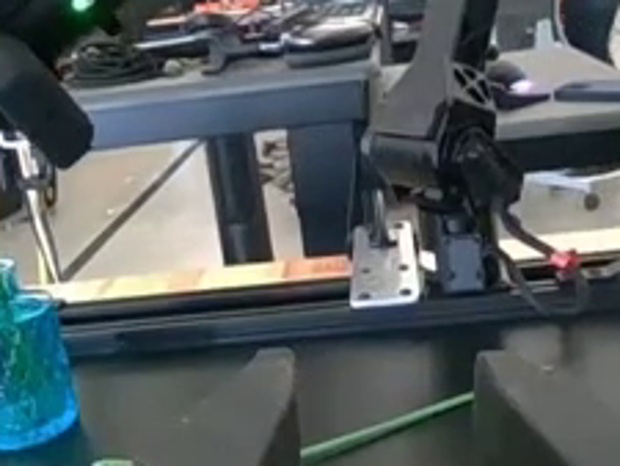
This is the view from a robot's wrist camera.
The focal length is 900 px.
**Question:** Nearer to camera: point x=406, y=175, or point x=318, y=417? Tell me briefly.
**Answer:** I'd say point x=318, y=417.

